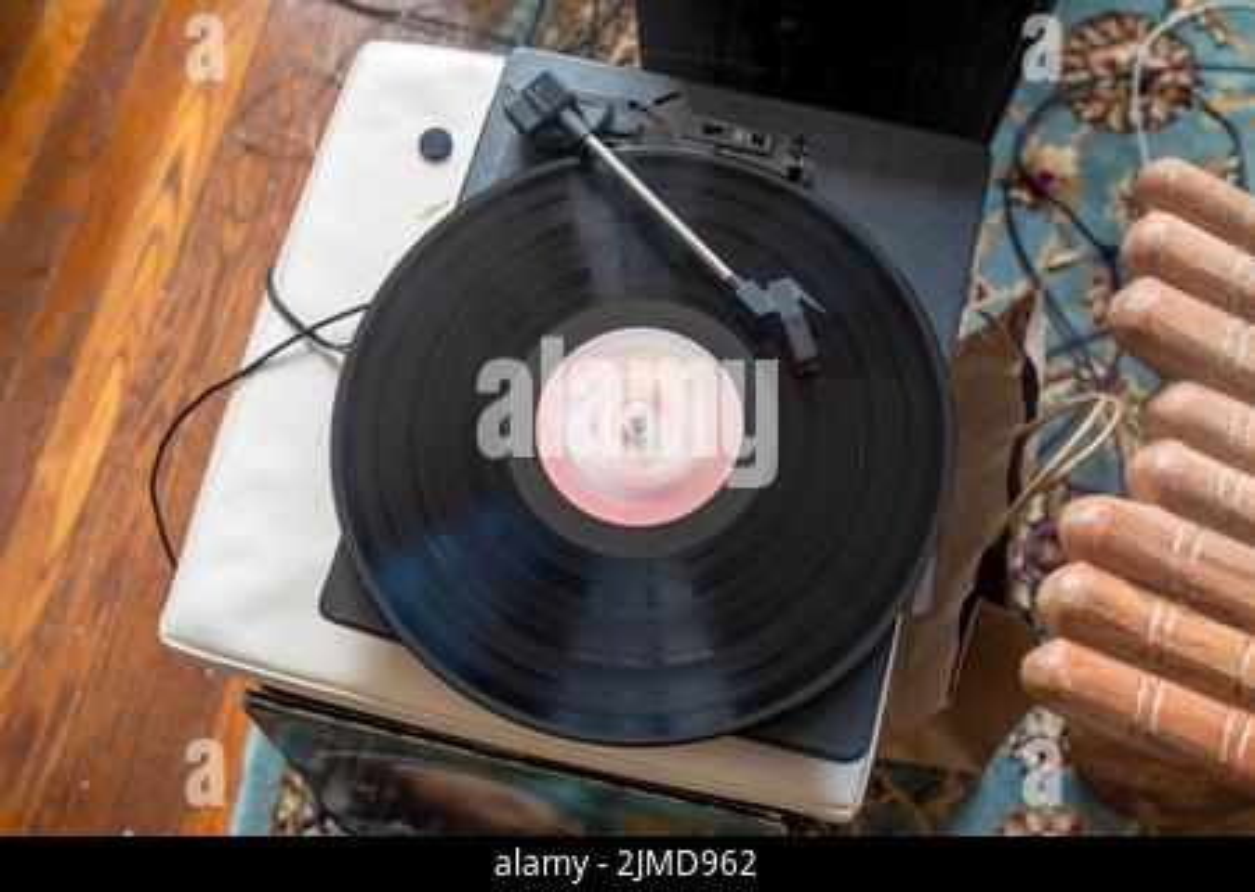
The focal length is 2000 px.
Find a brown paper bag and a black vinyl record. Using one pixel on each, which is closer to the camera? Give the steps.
Brown paper bag: at (963, 583), depth ≈ 114.1 cm
Black vinyl record: at (695, 570), depth ≈ 96.0 cm
Depths: 96.0 < 114.1
Answer: black vinyl record
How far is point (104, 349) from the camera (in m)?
1.481
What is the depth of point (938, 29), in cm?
112.6
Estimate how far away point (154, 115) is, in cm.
154.6
